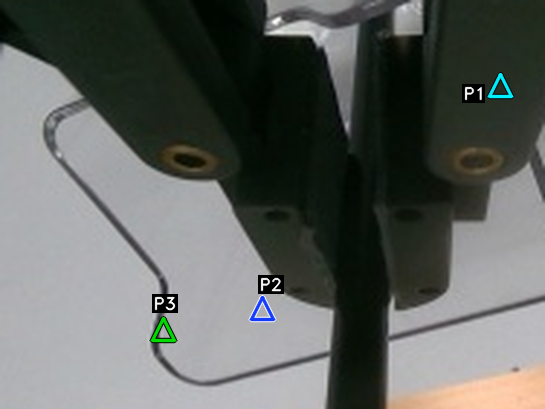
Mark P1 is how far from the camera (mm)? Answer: 64
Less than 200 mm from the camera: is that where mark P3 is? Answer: Yes
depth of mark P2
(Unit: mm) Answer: 145
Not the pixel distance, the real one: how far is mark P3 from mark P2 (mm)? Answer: 22
